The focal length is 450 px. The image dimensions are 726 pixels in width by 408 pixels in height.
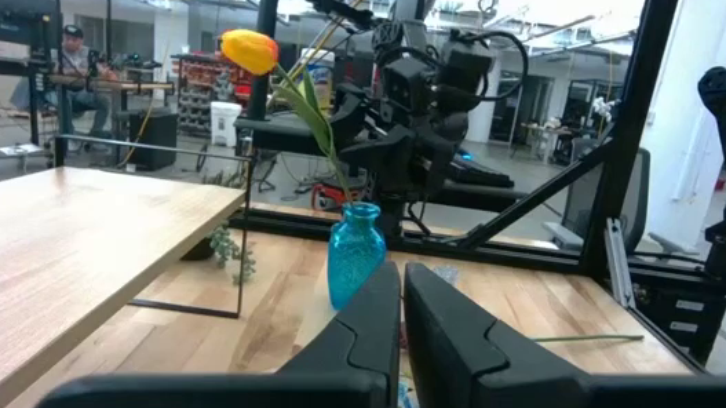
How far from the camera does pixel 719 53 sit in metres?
2.872

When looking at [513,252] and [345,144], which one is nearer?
[345,144]

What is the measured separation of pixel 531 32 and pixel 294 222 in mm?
3845

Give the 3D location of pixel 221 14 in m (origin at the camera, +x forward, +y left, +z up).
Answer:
(3.849, 1.231, 1.643)

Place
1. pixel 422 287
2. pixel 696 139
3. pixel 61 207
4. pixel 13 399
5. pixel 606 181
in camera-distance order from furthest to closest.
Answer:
1. pixel 696 139
2. pixel 606 181
3. pixel 61 207
4. pixel 13 399
5. pixel 422 287

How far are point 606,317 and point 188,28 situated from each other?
161.85 inches

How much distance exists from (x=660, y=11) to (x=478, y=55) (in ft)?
1.173

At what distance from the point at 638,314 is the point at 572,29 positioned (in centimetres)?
394.4

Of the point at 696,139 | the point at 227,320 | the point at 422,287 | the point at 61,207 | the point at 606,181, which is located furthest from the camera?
the point at 696,139

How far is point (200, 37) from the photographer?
3890 millimetres

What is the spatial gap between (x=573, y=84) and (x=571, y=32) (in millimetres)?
450

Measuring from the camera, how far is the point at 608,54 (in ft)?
12.763

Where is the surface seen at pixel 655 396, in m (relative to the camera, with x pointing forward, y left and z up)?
(0.035, -0.023, -0.015)

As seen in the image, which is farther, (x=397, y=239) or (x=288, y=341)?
(x=397, y=239)

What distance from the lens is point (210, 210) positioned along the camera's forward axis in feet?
1.274

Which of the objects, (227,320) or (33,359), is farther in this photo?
(227,320)

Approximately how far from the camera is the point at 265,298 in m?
0.546

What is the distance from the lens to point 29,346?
7.52 inches

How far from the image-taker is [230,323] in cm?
48.4

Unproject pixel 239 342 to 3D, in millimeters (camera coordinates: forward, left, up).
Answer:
(453, 126, -141)

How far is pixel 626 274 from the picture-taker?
67.2 cm

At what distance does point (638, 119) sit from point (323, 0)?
2.524 feet

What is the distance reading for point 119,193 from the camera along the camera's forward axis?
1.306 ft
